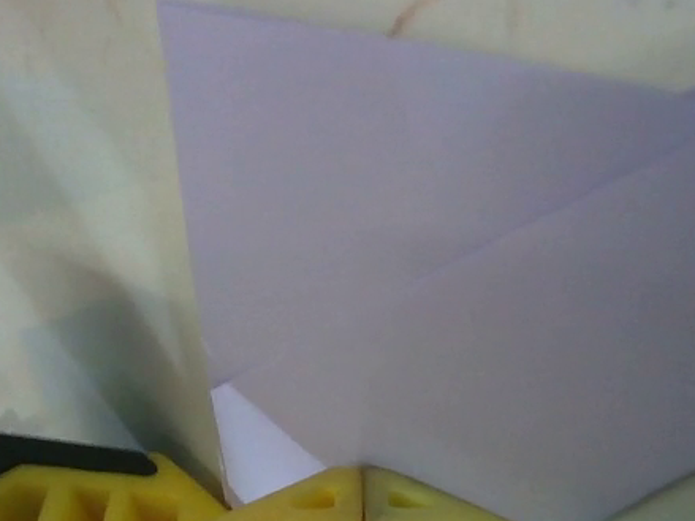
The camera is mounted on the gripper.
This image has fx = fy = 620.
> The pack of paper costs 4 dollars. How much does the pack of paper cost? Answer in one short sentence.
The pack of paper costs 4 dollars.
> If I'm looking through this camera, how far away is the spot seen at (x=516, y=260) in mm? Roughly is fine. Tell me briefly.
62 millimeters or so.
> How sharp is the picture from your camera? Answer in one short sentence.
The picture is somewhat soft and grainy, without much fine detail.
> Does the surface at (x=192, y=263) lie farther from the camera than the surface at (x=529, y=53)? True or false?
true
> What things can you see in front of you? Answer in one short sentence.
I can see a folded pale purple sheet on a light surface, yellow gripper parts and a black strip at the lower left.
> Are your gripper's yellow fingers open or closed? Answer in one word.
Closed
